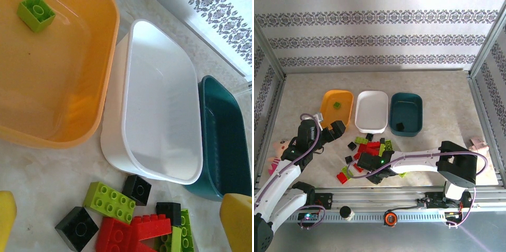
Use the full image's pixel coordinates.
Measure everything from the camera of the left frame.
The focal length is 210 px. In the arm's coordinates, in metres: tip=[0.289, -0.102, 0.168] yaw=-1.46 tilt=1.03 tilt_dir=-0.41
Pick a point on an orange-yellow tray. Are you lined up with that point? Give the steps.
Orange-yellow tray: at (30, 79)
Spot straight below the gripper: (18, 206)
Error right in the picture ≈ -0.012 m (measured parallel to the ground, though from here the point appears right of the landing spot)
Error up in the picture ≈ 0.142 m
Picture right, in the arm's axes = (cos(yaw), sin(yaw)) = (cos(-1.46), sin(-1.46)) = (0.111, -0.994)
Picture up, in the arm's axes = (-sin(yaw), cos(yaw)) = (0.994, 0.111)
Move = error right × picture right + error up × picture up = -0.012 × (0.111, -0.994) + 0.142 × (0.994, 0.111) = (0.140, 0.028) m
New position = tip + move = (0.289, -0.102) + (0.140, 0.028) = (0.429, -0.074) m
Length of the move = √(0.140² + 0.028²) = 0.143 m
Lined up (within 0.02 m)? 0.143 ≥ 0.02, so no
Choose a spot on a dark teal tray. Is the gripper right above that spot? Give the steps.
Dark teal tray: at (225, 147)
Spot straight below the gripper: (18, 206)
Error right in the picture ≈ 0.412 m
Error up in the picture ≈ 0.131 m
Picture right, in the arm's axes = (cos(yaw), sin(yaw)) = (cos(-1.46), sin(-1.46)) = (0.111, -0.994)
Picture up, in the arm's axes = (-sin(yaw), cos(yaw)) = (0.994, 0.111)
Move = error right × picture right + error up × picture up = 0.412 × (0.111, -0.994) + 0.131 × (0.994, 0.111) = (0.176, -0.395) m
New position = tip + move = (0.289, -0.102) + (0.176, -0.395) = (0.465, -0.497) m
Length of the move = √(0.176² + (-0.395)²) = 0.432 m
Lined up (within 0.02 m)? 0.432 ≥ 0.02, so no
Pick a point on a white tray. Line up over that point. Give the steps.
White tray: at (162, 94)
Spot straight below the gripper: (18, 206)
Error right in the picture ≈ 0.225 m
Error up in the picture ≈ 0.206 m
Picture right, in the arm's axes = (cos(yaw), sin(yaw)) = (cos(-1.46), sin(-1.46)) = (0.111, -0.994)
Picture up, in the arm's axes = (-sin(yaw), cos(yaw)) = (0.994, 0.111)
Move = error right × picture right + error up × picture up = 0.225 × (0.111, -0.994) + 0.206 × (0.994, 0.111) = (0.230, -0.201) m
New position = tip + move = (0.289, -0.102) + (0.230, -0.201) = (0.519, -0.303) m
Length of the move = √(0.230² + (-0.201)²) = 0.305 m
Lined up before the move (within 0.02 m)? 0.305 ≥ 0.02, so no
